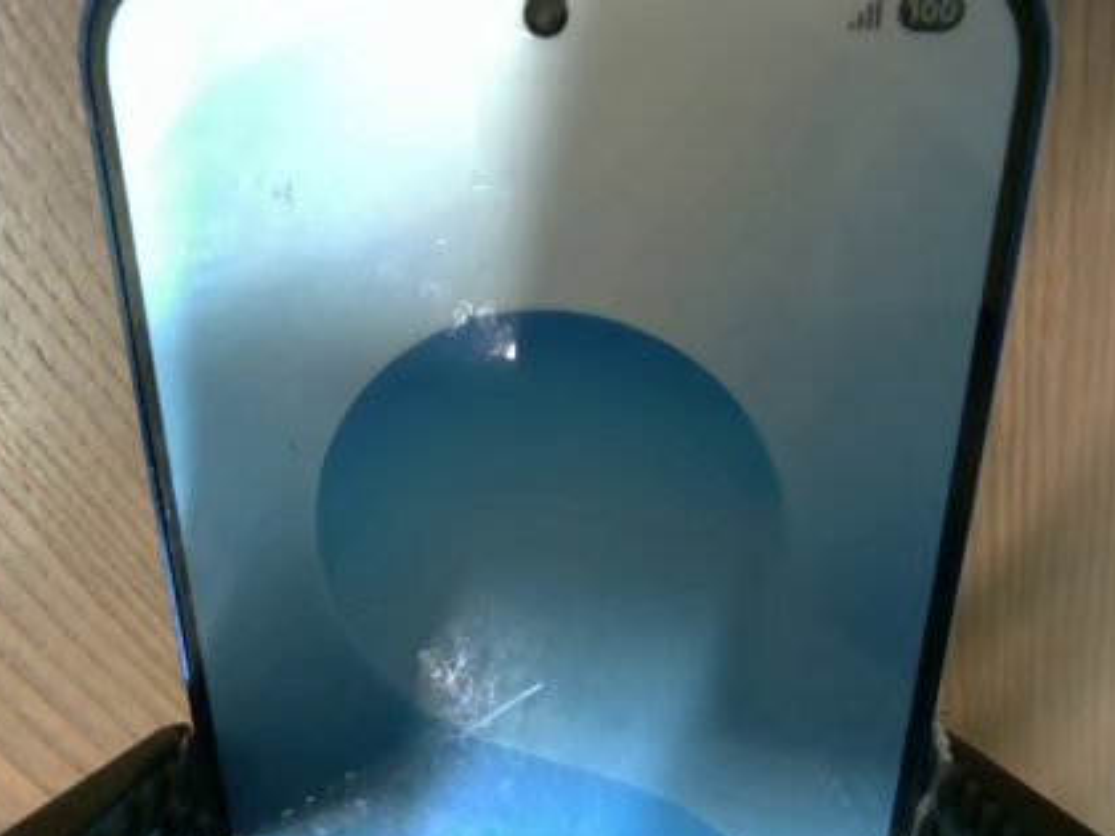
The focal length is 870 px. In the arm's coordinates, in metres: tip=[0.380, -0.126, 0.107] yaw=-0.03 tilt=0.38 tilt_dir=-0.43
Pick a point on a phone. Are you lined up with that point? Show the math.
Phone: pixel (566, 253)
Going straight down, the gripper lands at: (556, 783)
Gap right in the image ≈ 0.003 m
Gap up in the image ≈ 0.057 m
Image right, in the arm's axes = (cos(yaw), sin(yaw)) = (cos(-0.03), sin(-0.03)) = (1.000, -0.030)
Image up, in the arm's axes = (-sin(yaw), cos(yaw)) = (0.030, 1.000)
Move = gap right * image right + gap up * image up = 0.003 * (1.000, -0.030) + 0.057 * (0.030, 1.000) = (0.005, 0.057) m
New position = tip + move = (0.380, -0.126) + (0.005, 0.057) = (0.385, -0.069) m
Length of the move = sqrt(0.005^2 + 0.057^2) = 0.057 m
Lined up (within 0.02 m)? 0.057 >= 0.02, so no
